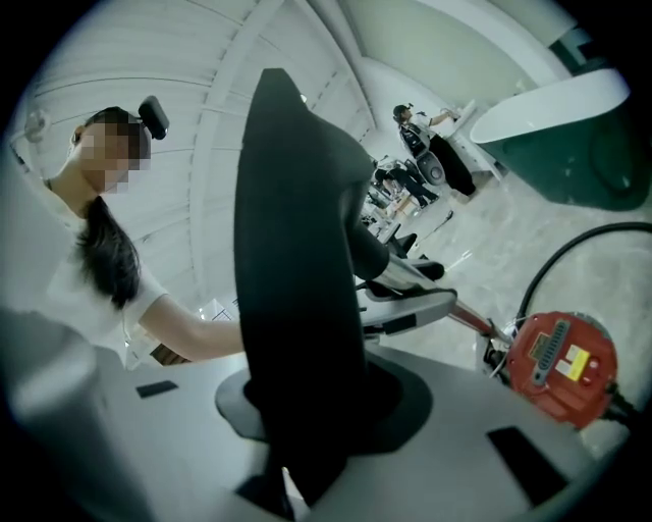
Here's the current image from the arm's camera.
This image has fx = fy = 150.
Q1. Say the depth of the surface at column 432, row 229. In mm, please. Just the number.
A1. 1918

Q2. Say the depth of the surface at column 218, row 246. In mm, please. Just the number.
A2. 2801

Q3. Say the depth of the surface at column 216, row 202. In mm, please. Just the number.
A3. 2086

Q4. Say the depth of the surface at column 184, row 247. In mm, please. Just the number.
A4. 2043

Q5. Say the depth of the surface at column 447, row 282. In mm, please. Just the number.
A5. 1067

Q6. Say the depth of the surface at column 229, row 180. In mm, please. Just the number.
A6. 2012

